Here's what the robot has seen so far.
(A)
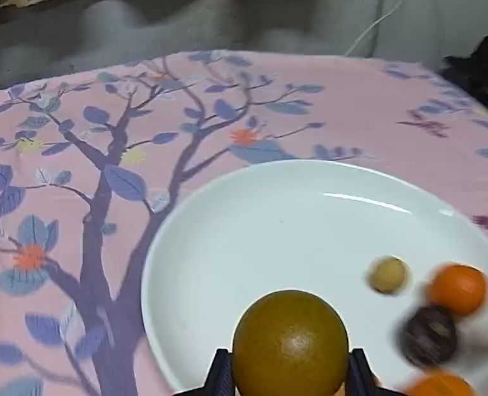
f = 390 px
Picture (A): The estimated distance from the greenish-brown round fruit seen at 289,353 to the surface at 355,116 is 41.6 centimetres.
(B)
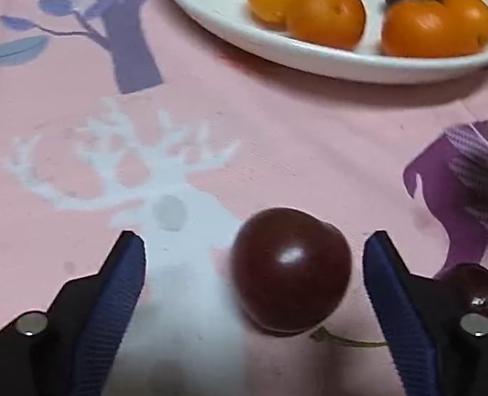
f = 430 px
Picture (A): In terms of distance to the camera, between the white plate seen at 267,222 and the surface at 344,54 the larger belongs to the surface at 344,54.
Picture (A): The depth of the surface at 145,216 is 29.9 centimetres.
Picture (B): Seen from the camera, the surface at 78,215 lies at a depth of 16.9 centimetres.
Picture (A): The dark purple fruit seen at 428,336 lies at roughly 20.1 centimetres from the camera.
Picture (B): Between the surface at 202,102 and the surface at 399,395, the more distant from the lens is the surface at 202,102.
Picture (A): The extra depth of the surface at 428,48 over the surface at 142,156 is 80.5 centimetres.
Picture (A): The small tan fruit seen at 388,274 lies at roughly 24.3 centimetres from the camera.
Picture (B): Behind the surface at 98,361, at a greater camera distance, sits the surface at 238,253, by 5.3 centimetres.
